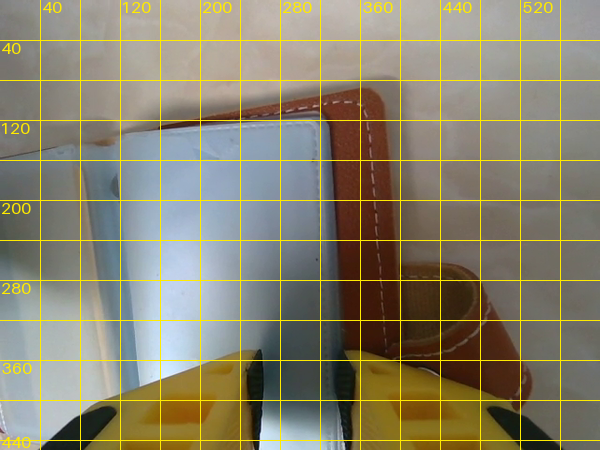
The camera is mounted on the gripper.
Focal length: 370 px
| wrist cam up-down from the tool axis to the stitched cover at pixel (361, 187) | Up 4.5 centimetres. |
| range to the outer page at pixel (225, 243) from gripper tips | 3.7 centimetres. |
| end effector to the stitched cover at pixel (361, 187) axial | 0.9 centimetres. |
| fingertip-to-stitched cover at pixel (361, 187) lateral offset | Right 1.3 centimetres. |
